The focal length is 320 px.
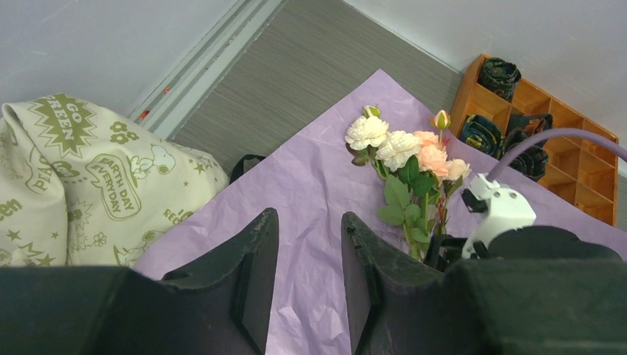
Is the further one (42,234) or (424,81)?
(424,81)

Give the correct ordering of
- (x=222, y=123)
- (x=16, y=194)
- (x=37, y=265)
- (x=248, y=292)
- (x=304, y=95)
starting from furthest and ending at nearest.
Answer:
(x=304, y=95) → (x=222, y=123) → (x=37, y=265) → (x=16, y=194) → (x=248, y=292)

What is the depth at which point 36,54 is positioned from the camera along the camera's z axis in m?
0.31

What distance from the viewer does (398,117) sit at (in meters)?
0.58

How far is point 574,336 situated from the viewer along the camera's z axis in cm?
2.9

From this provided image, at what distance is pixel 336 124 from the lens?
54.8cm

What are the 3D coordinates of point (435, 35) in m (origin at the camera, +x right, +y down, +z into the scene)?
(0.252, -0.297, 0.652)

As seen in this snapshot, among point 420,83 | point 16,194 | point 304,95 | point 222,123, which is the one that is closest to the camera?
point 16,194

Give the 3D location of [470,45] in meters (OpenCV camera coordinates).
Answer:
(0.318, -0.271, 0.640)

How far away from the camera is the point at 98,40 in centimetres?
37.1

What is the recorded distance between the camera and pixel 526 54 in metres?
0.61

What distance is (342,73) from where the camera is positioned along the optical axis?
59.2cm

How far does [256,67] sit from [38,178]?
35.7 cm

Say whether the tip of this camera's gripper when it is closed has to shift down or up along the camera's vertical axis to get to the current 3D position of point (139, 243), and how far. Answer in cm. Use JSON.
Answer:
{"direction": "down", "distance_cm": 5.0}

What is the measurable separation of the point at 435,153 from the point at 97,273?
20.08 inches

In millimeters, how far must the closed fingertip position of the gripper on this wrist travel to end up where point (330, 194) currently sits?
348

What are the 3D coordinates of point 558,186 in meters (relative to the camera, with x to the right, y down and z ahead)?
(0.477, 0.012, 0.614)

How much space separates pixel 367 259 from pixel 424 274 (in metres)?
0.02

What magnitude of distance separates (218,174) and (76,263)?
17.6 cm

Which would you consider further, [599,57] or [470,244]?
[599,57]

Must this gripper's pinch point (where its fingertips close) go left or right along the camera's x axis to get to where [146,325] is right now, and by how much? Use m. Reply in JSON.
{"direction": "left", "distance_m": 0.018}

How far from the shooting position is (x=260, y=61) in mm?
556

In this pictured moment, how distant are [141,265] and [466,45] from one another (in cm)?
68.5

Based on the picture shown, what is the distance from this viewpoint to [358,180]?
523 mm

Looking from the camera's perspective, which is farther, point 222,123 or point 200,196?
point 222,123

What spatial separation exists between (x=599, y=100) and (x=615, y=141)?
0.12 meters

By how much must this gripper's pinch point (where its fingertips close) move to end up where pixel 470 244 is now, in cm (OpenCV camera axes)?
(15.8, 4.6, 16.5)
